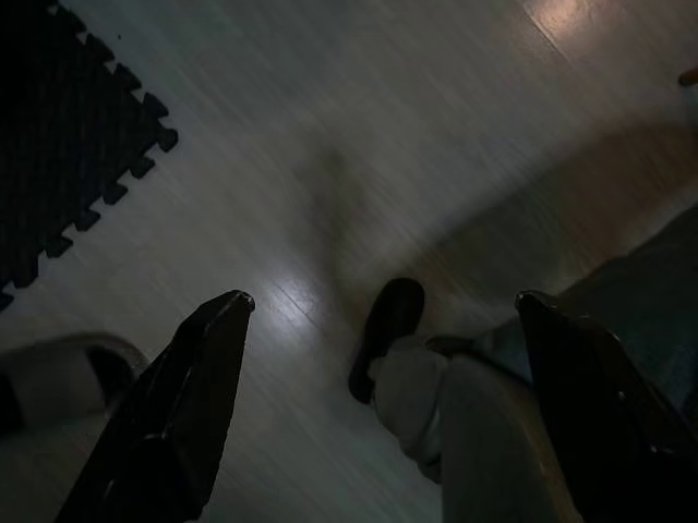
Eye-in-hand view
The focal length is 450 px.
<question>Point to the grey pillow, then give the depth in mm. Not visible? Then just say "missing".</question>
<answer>missing</answer>
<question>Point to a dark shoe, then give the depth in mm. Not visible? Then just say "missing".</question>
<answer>(385,332), 578 millimetres</answer>
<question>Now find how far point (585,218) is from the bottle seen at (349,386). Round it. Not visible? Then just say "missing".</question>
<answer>missing</answer>
